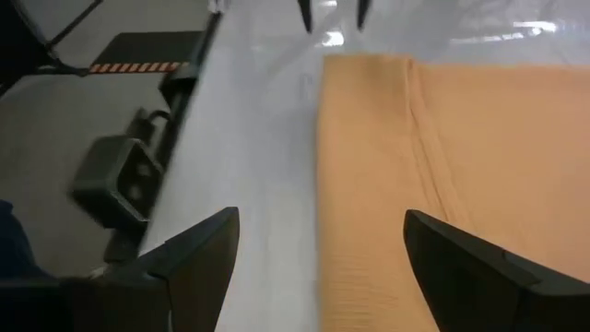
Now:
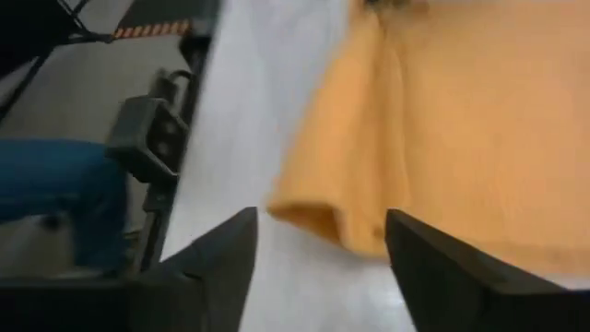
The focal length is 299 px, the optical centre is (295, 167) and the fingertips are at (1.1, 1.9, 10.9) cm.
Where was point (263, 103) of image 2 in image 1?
[244, 151]
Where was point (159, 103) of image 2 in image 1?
[135, 144]
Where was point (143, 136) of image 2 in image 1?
[114, 178]
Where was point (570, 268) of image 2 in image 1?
out of view
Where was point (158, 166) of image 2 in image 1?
[127, 211]
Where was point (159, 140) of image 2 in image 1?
[131, 183]
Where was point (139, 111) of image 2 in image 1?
[111, 151]
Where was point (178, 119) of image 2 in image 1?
[154, 161]
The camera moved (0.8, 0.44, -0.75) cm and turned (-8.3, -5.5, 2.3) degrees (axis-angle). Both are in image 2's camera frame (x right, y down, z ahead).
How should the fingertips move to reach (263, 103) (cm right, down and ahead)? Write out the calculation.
Match in image 1: (244, 151)
Lens distortion: small
Without the rotation = (244, 151) rotated by (8.3, 5.5, -2.3) degrees = (271, 109)
Disparity in x = 271 − 263 = 8 px, too small to triangulate
Depth by eye ≈ 24.2 cm
Right of the camera = (x − centre x) × depth / focal length = (263 − 295) × 24.2 / 299 = -2.6 cm
Down from the camera = (y − centre y) × depth / focal length = (103 − 167) × 24.2 / 299 = -5.2 cm
From the fingertips = (right, down, depth) − fingertips = (-2.6, -5.2, 24.2) − (1.1, 1.9, 10.9) = (-3.7, -7.1, 13.3) cm
Would closing now pinch that exact spot? no
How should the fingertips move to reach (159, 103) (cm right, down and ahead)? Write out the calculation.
Match in image 1: (135, 144)
Lens distortion: small
Without the rotation = (135, 144) rotated by (8.3, 5.5, -2.3) degrees = (166, 107)
Disparity in x = 166 − 159 = 7 px, too small to triangulate
Depth by eye ≈ 20.5 cm
Right of the camera = (x − centre x) × depth / focal length = (159 − 295) × 20.5 / 299 = -9.3 cm
Down from the camera = (y − centre y) × depth / focal length = (103 − 167) × 20.5 / 299 = -4.4 cm
From the fingertips = (right, down, depth) − fingertips = (-9.3, -4.4, 20.5) − (1.1, 1.9, 10.9) = (-10.4, -6.3, 9.6) cm
Would closing now pinch that exact spot? no
